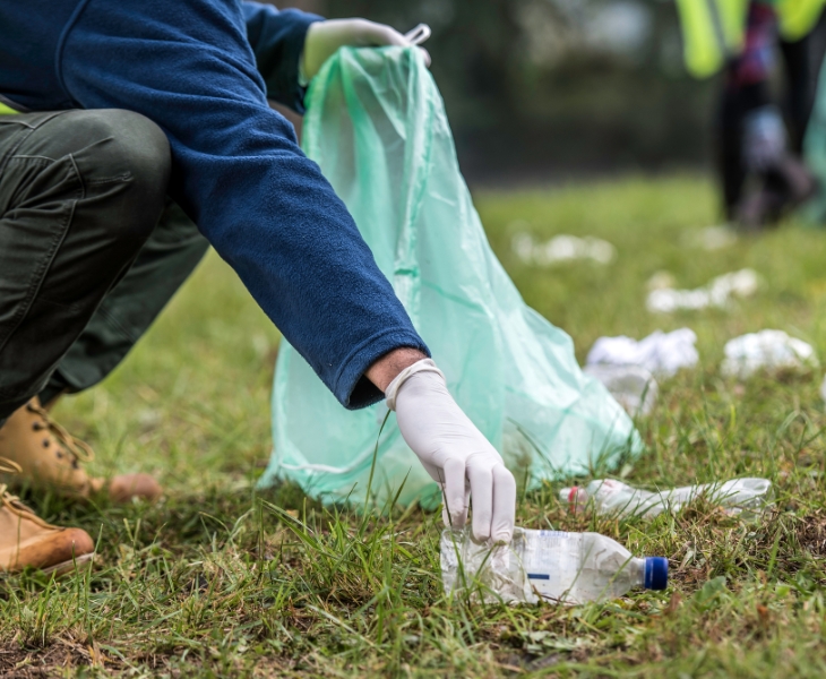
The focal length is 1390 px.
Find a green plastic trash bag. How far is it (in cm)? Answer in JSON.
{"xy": [438, 295], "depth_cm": 158.8}
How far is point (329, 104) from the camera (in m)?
1.649
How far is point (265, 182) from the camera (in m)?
1.311
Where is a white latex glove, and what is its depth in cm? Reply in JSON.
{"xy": [453, 452], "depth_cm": 123.7}
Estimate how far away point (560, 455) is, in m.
1.607
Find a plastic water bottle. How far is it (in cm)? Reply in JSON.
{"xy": [545, 567], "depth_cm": 128.3}
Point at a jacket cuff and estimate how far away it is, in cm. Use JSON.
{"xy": [362, 361], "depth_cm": 124.5}
